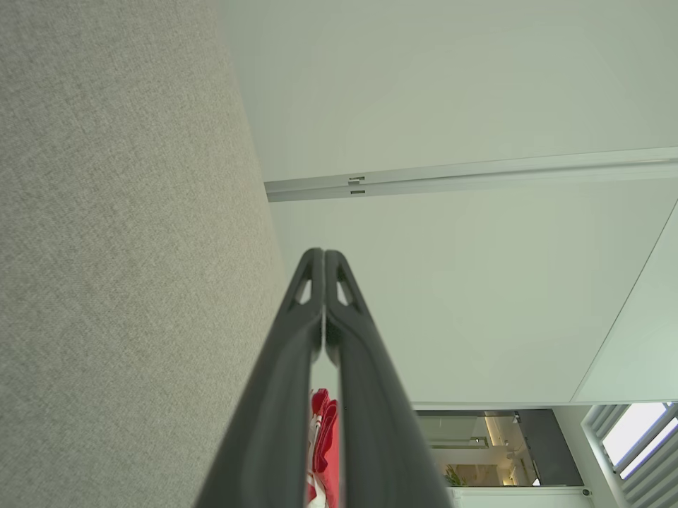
Operator: How long would a straight line from point (382,88) to point (378,125) be (cm)?
Robot: 7.3 centimetres
Operator: How long would a straight line from point (533,269) to point (571,97) be (cm)?
Robot: 45.7 centimetres
Operator: How long would a straight line from point (484,351) to point (90,166) be (cm)?
Robot: 125.7 centimetres
Operator: Check whether the distance from the camera to point (382,88) is below 200 centimetres.
Robot: yep
Operator: Depth-wise, which is further back, point (378,125) or point (343,203)?
Robot: point (343,203)
Operator: Point (484,351) is how far from the camera (cm)?
Robot: 119.6 centimetres
Operator: Which is closest to the camera between point (533,269) and point (90,166)?
Robot: point (90,166)
Operator: the depth at point (571,97) (cm)?
Robot: 68.2 centimetres
